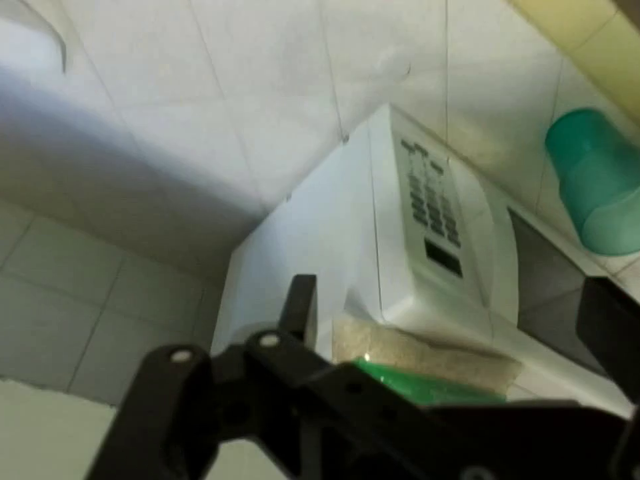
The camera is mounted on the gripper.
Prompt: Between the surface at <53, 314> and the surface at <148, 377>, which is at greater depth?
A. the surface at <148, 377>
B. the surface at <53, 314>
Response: B

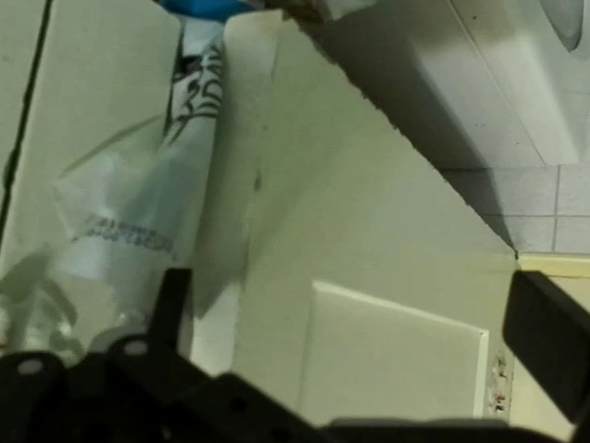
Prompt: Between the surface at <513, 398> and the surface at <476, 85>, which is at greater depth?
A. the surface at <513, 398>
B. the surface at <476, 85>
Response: A

